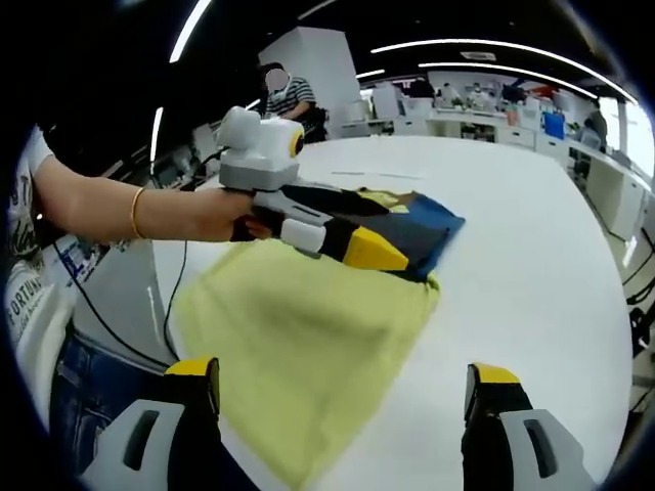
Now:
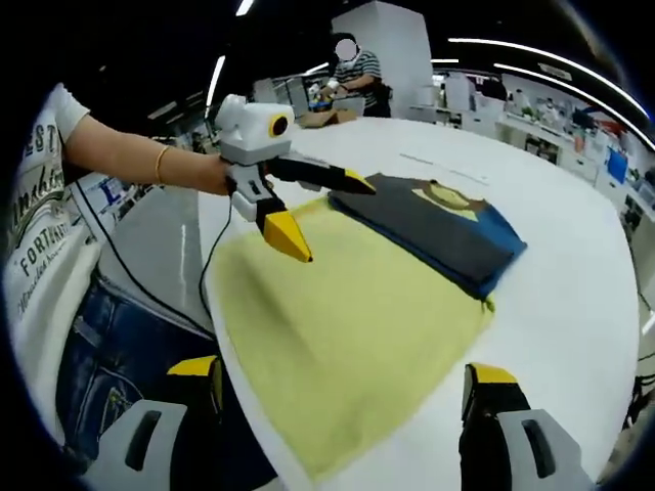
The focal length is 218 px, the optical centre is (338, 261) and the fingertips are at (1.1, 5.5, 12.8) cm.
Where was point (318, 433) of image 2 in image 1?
[289, 442]
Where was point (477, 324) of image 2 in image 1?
[423, 306]
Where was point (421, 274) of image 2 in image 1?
[357, 274]
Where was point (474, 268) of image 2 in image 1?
[409, 255]
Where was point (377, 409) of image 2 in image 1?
[339, 409]
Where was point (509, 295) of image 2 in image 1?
[452, 270]
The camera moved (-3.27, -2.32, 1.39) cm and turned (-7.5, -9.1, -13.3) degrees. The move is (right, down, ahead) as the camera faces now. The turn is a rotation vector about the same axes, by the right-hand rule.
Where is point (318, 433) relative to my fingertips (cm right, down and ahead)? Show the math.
Same point in image 1: (289, 442)
Lens distortion: noticeable, but triangulation still works here
Corrected for the turn = (289, 442) rotated by (7.5, 9.1, 13.3) degrees = (295, 384)
Disparity in y = 384 - 433 = -49 px
Pixels from centre = 384 - 261 = 123 px
Depth = (focal length × move down - pixels from centre × move ahead) / disparity = (218 × (-2.32) - 123 × 1.39) / (-49) = (-505.76 - 170.97) / (-49) = -676.73 / (-49) = 13.8 cm
Right of the camera ≈ -1.6 cm
Down from the camera ≈ 14.2 cm
From the fingertips = (right, down, depth) - fingertips = (-1.6, 14.2, 13.8) - (1.1, 5.5, 12.8) = (-2.7, 8.7, 1.0) cm
Would closing now pinch that exact spot? no
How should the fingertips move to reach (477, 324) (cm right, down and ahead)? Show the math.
Same point in image 1: (423, 306)
Lens distortion: too large to triangulate
Depth ≈ 18.3 cm
Right of the camera ≈ 14.2 cm
Down from the camera ≈ 6.4 cm
From the fingertips = (right, down, depth) - fingertips = (14.2, 6.4, 18.3) - (1.1, 5.5, 12.8) = (13.1, 0.9, 5.5) cm
Would closing now pinch that exact spot? no
